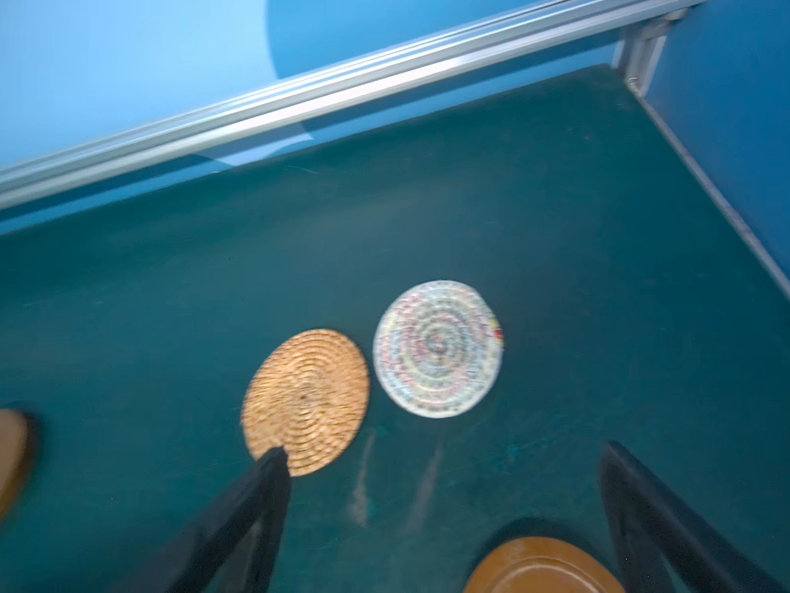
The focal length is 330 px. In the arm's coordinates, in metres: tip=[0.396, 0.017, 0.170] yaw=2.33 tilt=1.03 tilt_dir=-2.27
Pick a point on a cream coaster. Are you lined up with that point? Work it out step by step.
Cream coaster: pixel (437, 349)
Where the gripper would land if lowered vertically: (473, 480)
Offset right in the image ~ -0.024 m
Offset up in the image ~ 0.087 m
Image right, in the arm's axes = (cos(yaw), sin(yaw)) = (cos(2.33), sin(2.33)) = (-0.688, 0.725)
Image up, in the arm's axes = (-sin(yaw), cos(yaw)) = (-0.725, -0.688)
Move = offset right * image right + offset up * image up = -0.024 * (-0.688, 0.725) + 0.087 * (-0.725, -0.688) = (-0.047, -0.077) m
New position = tip + move = (0.396, 0.017) + (-0.047, -0.077) = (0.349, -0.060) m
Distance to move = sqrt((-0.047)**2 + (-0.077)**2) = 0.090 m
Lined up (within 0.02 m)? 0.090 >= 0.02, so no
